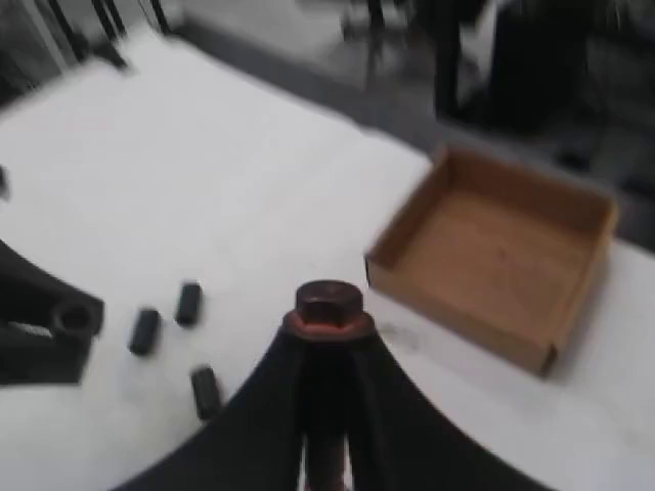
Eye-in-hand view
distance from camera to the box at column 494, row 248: 44.9 centimetres
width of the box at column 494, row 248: 15.5 centimetres
